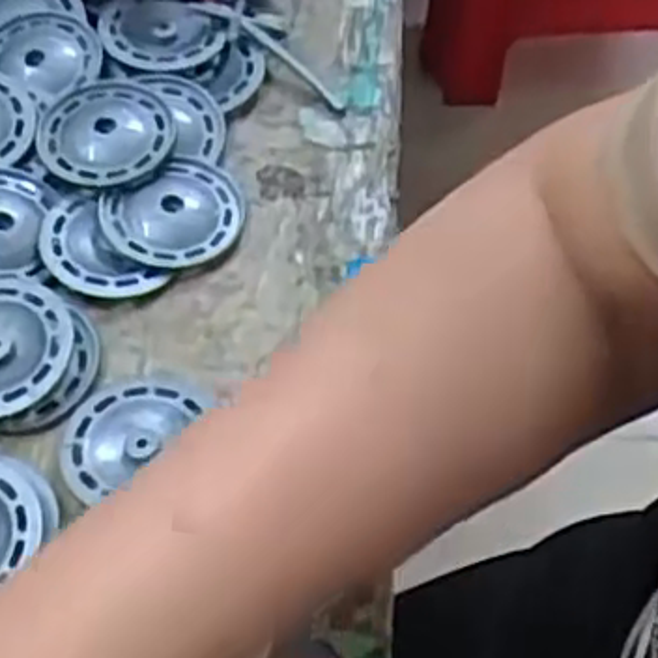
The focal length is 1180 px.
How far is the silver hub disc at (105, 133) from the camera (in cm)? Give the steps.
Edge pixels: (36, 134), (176, 133)
Actual size ≈ 5.7 cm
Size in pixels = √((176 - 36)² + (134 - 133)²) = 140 px
Distance from the camera = focal length · actual size / size in pixels = 1180 · 5.7 / 140 = 48.0 cm
